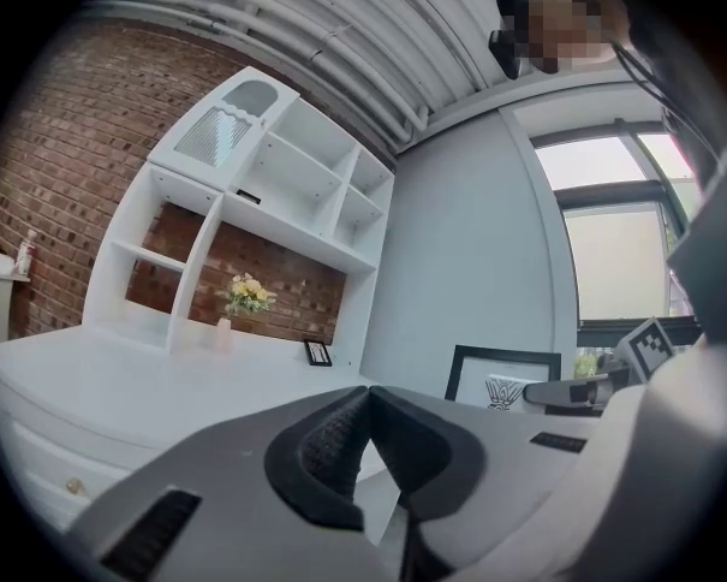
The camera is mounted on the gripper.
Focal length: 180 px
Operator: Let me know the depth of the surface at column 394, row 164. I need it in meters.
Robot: Estimated at 1.561 meters.
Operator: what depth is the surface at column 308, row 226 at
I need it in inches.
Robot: Roughly 34.2 inches.
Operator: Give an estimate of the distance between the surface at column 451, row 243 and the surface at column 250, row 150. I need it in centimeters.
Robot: Around 103.3 centimeters, point to point.
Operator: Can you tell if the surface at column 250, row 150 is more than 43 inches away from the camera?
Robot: Nope
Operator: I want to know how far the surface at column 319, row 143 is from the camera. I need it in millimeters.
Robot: The depth is 814 millimeters.
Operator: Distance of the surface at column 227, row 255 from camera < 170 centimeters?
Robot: Yep
